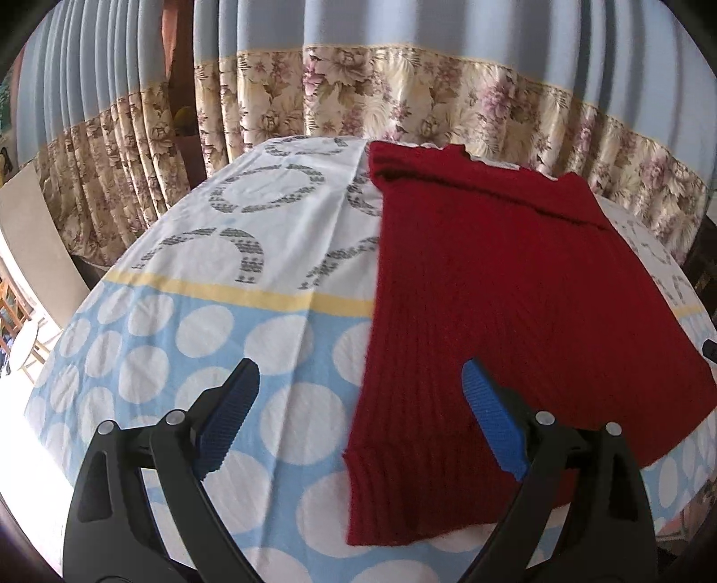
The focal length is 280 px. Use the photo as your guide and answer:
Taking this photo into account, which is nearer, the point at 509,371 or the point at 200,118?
the point at 509,371

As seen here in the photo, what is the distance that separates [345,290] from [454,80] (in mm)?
718

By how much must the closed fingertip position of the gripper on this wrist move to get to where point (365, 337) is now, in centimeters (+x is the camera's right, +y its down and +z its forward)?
(0.5, -0.1, 5.0)

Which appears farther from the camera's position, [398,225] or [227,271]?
[398,225]

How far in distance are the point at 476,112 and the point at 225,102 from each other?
2.308ft

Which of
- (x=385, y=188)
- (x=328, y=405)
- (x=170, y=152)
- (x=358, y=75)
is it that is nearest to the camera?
(x=328, y=405)

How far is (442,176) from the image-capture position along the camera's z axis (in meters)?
0.339

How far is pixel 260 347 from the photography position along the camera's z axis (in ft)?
0.562

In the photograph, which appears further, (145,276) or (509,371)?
(145,276)

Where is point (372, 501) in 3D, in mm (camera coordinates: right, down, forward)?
(6, 95, 96)

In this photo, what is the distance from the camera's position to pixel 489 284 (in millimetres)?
204

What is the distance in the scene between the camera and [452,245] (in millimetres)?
242

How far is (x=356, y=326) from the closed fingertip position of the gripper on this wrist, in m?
0.058

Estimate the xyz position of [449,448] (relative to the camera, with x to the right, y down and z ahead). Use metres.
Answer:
(0.044, 0.079, 0.114)

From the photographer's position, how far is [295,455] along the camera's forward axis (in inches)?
4.83

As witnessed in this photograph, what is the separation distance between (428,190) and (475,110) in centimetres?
47.3

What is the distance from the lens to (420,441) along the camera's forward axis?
11.7cm

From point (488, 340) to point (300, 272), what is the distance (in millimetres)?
154

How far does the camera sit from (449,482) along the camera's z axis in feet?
0.334

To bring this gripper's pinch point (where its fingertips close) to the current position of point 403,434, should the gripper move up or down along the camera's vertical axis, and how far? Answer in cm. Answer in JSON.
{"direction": "down", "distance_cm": 3.7}

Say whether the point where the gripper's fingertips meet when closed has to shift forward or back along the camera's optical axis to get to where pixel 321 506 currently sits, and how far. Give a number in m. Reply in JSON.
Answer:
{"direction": "back", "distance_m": 0.027}

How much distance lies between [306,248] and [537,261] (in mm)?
224

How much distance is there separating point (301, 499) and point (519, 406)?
0.360 feet

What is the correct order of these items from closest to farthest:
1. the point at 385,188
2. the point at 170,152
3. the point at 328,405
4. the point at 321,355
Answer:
the point at 328,405 < the point at 321,355 < the point at 385,188 < the point at 170,152

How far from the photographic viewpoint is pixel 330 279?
0.722 ft

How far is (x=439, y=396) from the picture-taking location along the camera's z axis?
0.442ft

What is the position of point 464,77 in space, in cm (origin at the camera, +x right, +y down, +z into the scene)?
(28.4, -56.2, 54.4)
